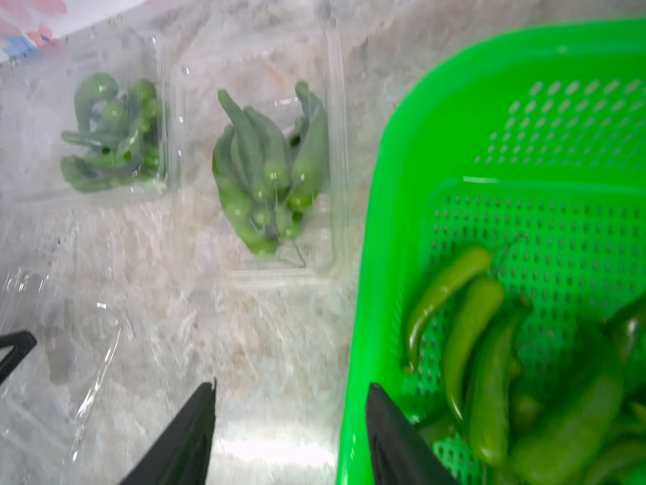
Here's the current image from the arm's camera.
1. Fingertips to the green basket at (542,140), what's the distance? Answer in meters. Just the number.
0.193
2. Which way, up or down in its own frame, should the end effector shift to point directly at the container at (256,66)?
up
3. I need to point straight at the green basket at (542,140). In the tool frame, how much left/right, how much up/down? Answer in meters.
0.144 right, 0.066 up
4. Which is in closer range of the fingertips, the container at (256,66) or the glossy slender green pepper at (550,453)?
glossy slender green pepper
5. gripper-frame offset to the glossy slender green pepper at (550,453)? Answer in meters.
0.127 right, 0.062 down, 0.017 forward
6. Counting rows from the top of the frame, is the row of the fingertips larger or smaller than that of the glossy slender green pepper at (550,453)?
smaller
